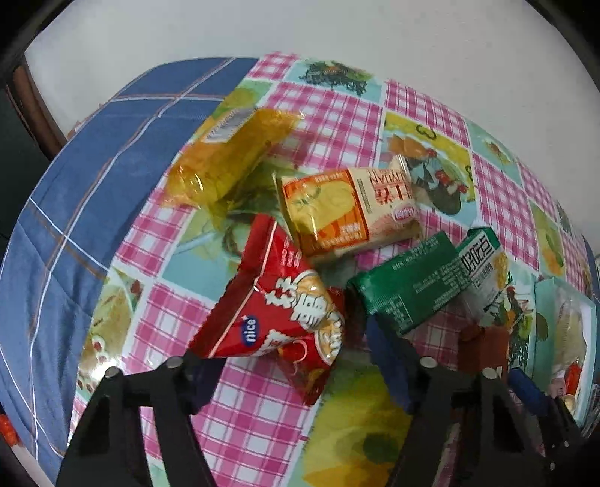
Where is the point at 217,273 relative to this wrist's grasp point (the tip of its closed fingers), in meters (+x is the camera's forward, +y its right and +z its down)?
(0.010, -0.051, -0.024)

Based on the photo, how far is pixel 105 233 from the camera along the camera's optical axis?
14.4 centimetres

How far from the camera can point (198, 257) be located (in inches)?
5.64

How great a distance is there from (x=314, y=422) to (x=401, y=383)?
73 mm

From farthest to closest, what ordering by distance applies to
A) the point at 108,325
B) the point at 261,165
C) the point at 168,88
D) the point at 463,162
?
the point at 168,88
the point at 463,162
the point at 261,165
the point at 108,325

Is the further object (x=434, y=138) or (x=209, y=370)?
(x=434, y=138)

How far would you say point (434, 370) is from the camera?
66 millimetres

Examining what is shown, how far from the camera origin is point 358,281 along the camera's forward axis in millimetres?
124

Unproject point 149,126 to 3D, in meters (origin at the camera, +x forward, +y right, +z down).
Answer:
(0.195, -0.174, -0.153)

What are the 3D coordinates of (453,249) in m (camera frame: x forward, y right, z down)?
(0.121, 0.098, -0.005)

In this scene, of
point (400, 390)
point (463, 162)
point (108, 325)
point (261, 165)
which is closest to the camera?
point (400, 390)

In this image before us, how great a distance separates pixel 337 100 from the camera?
0.680 ft

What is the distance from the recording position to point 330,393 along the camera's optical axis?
4.67 inches

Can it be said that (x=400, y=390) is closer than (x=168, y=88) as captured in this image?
Yes

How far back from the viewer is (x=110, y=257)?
0.449 feet

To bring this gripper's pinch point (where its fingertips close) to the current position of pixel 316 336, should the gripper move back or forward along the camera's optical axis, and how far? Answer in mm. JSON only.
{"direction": "back", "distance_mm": 38}

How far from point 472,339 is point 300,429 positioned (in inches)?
5.05

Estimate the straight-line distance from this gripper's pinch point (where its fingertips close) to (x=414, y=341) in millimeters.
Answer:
82

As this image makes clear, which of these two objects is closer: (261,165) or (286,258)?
(286,258)

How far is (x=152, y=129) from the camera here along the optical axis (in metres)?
0.193

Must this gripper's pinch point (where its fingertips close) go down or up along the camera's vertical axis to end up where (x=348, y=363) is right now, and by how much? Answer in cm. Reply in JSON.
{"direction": "down", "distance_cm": 2.9}

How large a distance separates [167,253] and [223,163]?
0.073 m

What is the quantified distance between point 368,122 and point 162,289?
23.6 centimetres

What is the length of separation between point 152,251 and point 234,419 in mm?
125

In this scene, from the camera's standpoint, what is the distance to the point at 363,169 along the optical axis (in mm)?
132

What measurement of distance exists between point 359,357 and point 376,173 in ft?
0.373

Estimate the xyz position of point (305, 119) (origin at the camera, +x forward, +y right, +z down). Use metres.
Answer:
(0.194, 0.007, -0.132)
